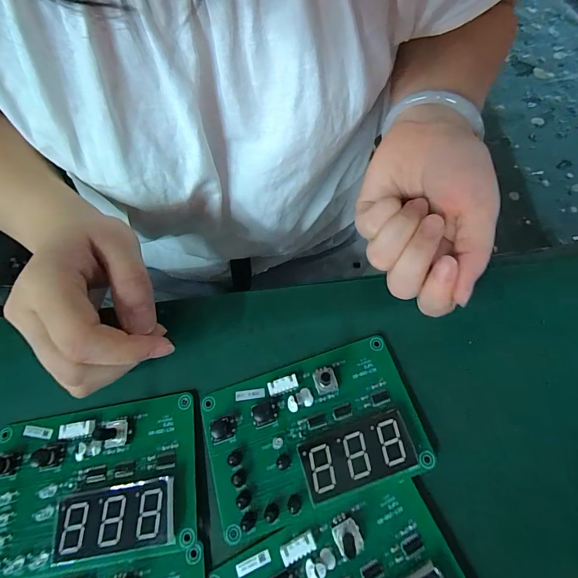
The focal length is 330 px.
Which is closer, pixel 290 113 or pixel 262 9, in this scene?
pixel 262 9

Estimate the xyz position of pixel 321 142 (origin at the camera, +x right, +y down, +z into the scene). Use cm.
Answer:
(2.3, -10.3, 22.4)

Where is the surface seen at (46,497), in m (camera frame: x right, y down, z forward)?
(-0.135, 0.115, 0.200)

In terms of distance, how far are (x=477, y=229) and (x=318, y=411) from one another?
0.459 feet

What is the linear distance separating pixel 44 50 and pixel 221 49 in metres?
0.094

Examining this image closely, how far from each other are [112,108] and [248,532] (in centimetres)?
25.2

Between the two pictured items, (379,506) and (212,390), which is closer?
(379,506)

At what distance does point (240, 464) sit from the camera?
202mm

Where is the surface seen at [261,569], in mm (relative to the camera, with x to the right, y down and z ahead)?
(-14, 144, 189)

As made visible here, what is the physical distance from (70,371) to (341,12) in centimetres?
23.8

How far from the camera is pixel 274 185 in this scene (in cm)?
24.8

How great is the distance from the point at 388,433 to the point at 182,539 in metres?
0.123

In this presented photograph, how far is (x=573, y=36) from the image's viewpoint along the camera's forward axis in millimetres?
722

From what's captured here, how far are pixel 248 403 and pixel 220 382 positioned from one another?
0.073 feet

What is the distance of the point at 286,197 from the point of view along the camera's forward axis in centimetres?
26.1

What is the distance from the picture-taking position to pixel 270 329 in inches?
9.12

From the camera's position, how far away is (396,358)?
217mm

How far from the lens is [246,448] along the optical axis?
20.5cm

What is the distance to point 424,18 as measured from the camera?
0.196m

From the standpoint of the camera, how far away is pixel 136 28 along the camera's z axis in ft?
0.559
